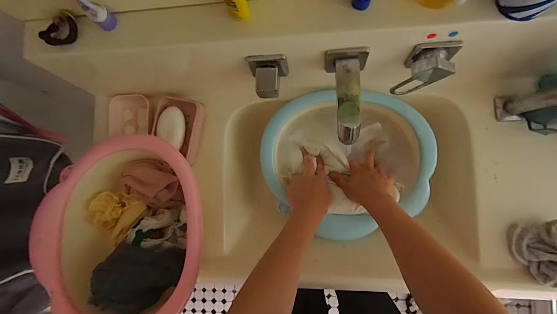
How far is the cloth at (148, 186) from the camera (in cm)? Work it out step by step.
Edges: (122, 183), (180, 183)
True span ≈ 10.6 cm
Apparent span = 180 − 122 = 58 px
Focal length ≈ 270 px
Distance = focal length × true span / apparent span = 270 × 10.6 / 58 = 49.3 cm
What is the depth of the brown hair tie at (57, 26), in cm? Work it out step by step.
Edges: (73, 15), (46, 43)
True span ≈ 5.7 cm
Apparent span = √((73 − 46)² + (43 − 15)²) = 39 px
Distance = focal length × true span / apparent span = 270 × 5.7 / 39 = 39.5 cm
